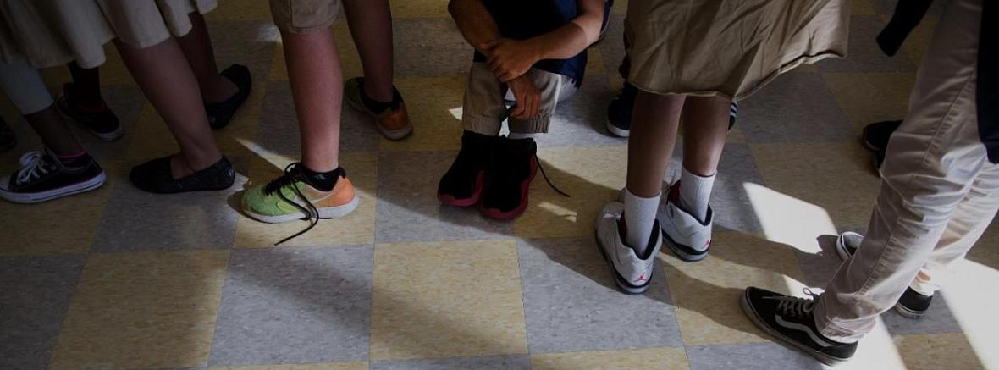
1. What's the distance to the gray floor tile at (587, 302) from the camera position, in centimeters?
Approx. 202.7 cm.
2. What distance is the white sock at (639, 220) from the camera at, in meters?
Approx. 1.967 m.
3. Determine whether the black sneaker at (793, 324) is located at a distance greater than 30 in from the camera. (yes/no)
Yes.
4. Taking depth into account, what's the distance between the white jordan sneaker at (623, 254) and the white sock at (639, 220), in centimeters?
Approx. 8.8 cm.
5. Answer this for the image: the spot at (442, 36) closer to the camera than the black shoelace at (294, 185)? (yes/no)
No.
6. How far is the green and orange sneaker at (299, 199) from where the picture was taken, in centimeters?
Approx. 217.6 cm.
